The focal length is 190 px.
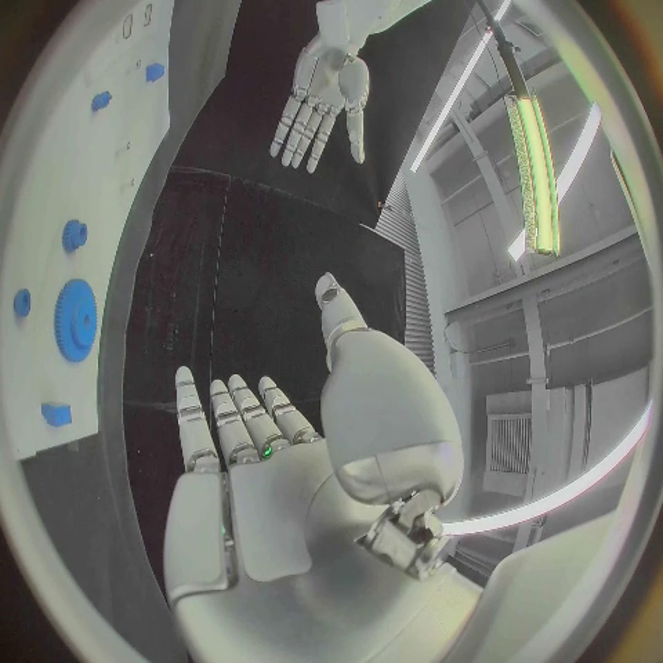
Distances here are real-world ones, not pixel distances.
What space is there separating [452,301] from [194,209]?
2.341 metres

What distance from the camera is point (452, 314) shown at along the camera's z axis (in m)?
1.746

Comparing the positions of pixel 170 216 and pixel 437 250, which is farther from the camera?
pixel 437 250

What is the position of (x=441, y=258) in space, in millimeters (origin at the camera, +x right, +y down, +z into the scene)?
(1332, -658, 1846)

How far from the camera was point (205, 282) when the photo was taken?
0.665 meters

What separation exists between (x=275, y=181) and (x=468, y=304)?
1.991 metres

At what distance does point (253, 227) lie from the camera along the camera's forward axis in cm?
76.6

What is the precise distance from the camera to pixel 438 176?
2177 millimetres

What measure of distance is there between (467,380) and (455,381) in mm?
286

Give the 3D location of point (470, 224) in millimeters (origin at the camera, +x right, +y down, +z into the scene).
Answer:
(2108, -1236, 2063)

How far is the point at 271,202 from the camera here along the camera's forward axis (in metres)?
0.817

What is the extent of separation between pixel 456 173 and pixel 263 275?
3.040 meters

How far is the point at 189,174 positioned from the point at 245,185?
276 mm

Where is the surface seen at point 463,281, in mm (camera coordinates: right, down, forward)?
(1842, -528, 2060)

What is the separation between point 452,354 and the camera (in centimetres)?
158.7

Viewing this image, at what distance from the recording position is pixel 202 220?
65.6 centimetres

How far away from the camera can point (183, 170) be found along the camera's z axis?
0.578m

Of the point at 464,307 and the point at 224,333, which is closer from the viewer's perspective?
the point at 224,333

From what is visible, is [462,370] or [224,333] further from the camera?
[462,370]

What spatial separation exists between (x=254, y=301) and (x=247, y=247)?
207mm

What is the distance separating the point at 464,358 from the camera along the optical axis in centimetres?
164.9
